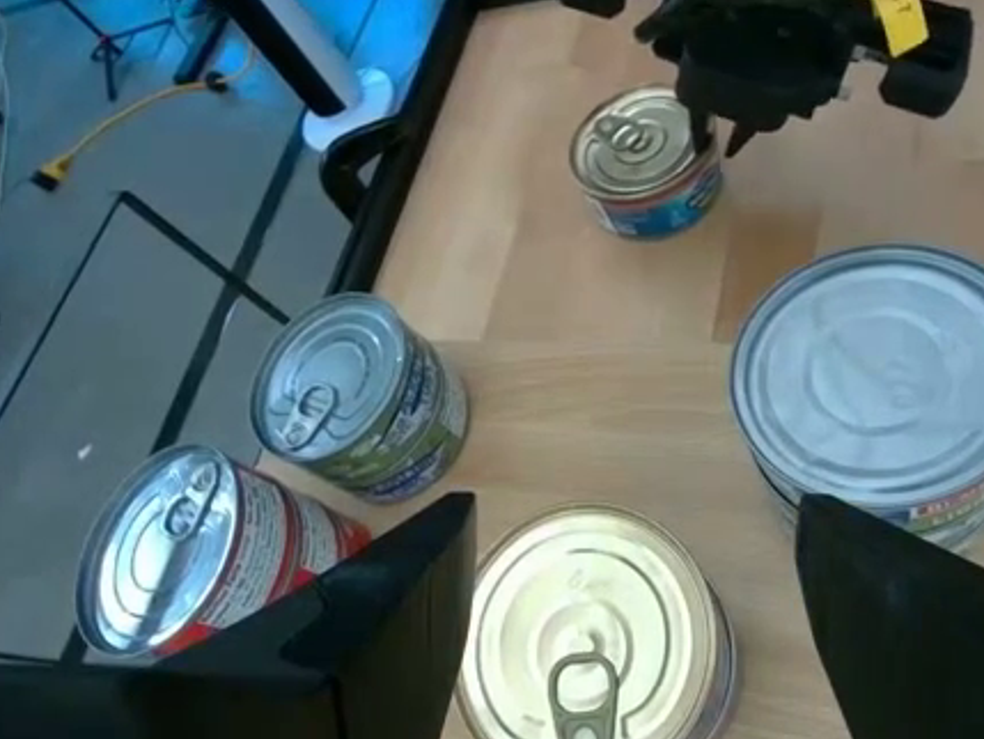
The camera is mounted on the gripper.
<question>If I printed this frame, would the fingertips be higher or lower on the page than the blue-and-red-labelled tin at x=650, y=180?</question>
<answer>lower</answer>
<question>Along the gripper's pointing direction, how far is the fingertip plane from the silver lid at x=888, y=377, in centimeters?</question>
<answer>11.2 centimeters</answer>
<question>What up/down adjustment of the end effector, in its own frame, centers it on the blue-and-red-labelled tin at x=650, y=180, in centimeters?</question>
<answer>3.4 centimeters up</answer>
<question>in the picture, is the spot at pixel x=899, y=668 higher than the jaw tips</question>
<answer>no</answer>
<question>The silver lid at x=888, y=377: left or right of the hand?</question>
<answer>right</answer>
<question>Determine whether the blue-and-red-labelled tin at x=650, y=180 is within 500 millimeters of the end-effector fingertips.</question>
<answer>yes</answer>
